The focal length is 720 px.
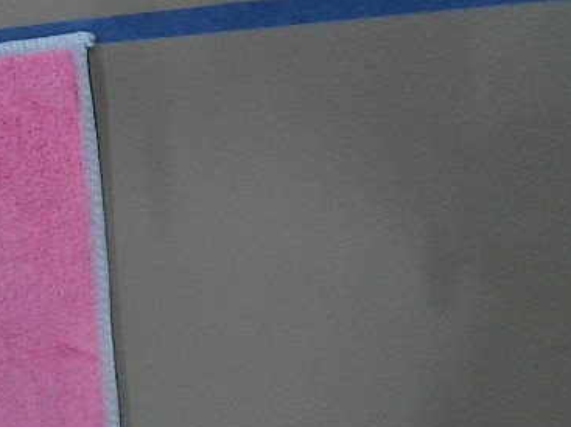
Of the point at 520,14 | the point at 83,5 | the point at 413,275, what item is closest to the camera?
the point at 520,14

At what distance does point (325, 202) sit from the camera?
255 millimetres

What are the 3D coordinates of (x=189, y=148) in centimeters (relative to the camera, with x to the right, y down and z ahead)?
(-3.6, -2.5, 26.8)

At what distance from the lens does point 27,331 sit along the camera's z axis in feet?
0.976

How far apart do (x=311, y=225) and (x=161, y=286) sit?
6.6 cm

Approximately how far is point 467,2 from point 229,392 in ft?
0.534

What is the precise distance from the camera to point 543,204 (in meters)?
0.234

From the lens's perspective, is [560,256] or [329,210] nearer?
[560,256]

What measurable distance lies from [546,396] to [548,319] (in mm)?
25

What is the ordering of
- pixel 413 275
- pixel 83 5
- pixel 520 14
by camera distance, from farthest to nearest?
1. pixel 83 5
2. pixel 413 275
3. pixel 520 14

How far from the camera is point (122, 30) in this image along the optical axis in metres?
0.271

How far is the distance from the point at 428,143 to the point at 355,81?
32 millimetres

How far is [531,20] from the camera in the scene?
228mm

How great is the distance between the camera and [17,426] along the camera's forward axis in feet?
0.999

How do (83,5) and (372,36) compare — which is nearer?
(372,36)

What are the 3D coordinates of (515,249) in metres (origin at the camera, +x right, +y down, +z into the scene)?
(0.073, 0.011, 0.238)

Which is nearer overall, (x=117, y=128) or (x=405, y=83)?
(x=405, y=83)

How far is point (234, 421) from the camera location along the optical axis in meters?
0.276

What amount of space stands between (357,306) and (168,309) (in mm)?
74

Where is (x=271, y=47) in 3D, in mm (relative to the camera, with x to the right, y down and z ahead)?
(-5, -59, 253)

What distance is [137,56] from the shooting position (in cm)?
27.0

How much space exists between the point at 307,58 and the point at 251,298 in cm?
9.0

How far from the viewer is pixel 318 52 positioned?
24.9 centimetres
